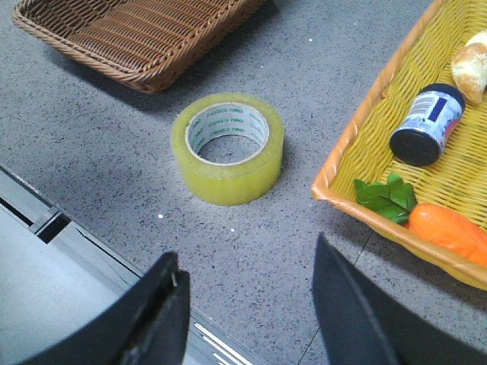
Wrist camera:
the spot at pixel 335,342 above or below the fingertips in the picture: Below.
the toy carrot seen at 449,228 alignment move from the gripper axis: 158 millimetres right and 72 millimetres down.
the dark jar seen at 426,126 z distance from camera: 343 millimetres.
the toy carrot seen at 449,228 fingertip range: 238 millimetres.
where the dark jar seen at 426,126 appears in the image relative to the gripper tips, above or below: Above.
